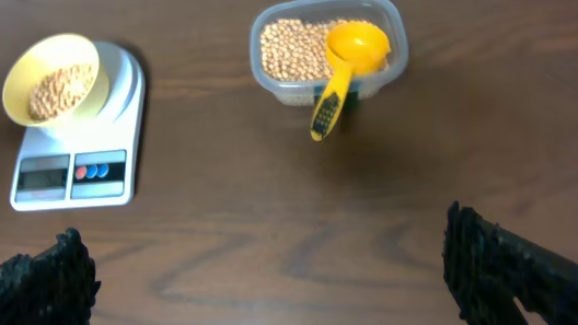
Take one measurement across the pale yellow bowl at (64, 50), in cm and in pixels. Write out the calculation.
True size ≈ 12.1 cm
Opposite edges: (4, 86), (106, 74)
Size in pixels = sqrt((106 - 4)^2 + (86 - 74)^2) = 103 px
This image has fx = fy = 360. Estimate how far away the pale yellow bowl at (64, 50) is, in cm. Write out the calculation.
Depth = focal length * true size / size in pixels = 360 * 12.1 / 103 = 42.3 cm
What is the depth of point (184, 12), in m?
0.52
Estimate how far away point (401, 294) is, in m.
0.32
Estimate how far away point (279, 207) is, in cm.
37.6
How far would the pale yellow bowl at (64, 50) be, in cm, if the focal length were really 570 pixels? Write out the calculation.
Depth = focal length * true size / size in pixels = 570 * 12.1 / 103 = 67.0 cm
